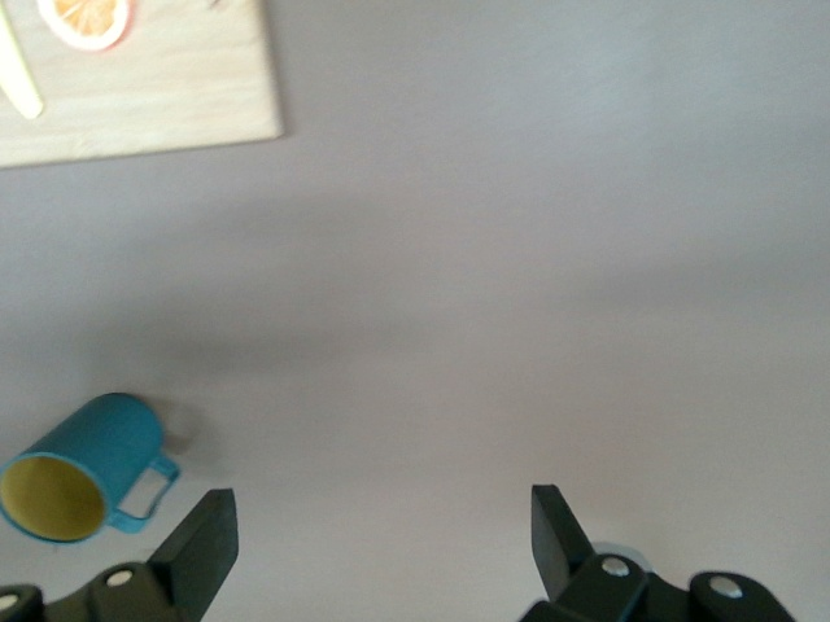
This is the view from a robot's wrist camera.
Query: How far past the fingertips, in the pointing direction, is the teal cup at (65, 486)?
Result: 231 mm
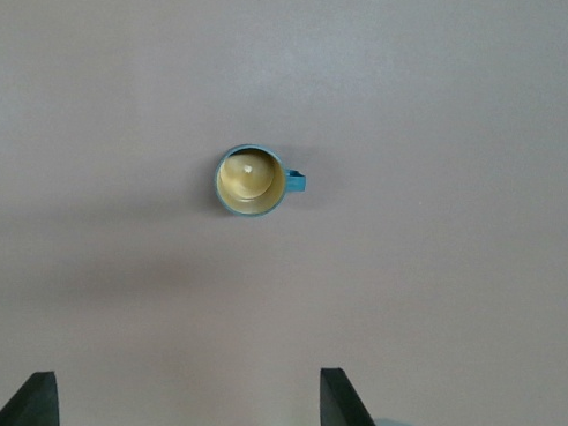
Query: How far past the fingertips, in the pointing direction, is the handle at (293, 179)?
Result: 403 mm
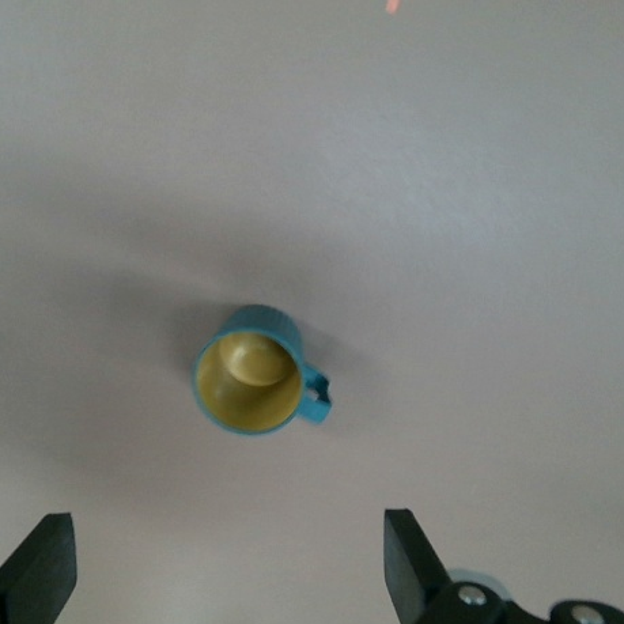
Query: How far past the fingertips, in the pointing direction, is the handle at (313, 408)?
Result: 240 mm
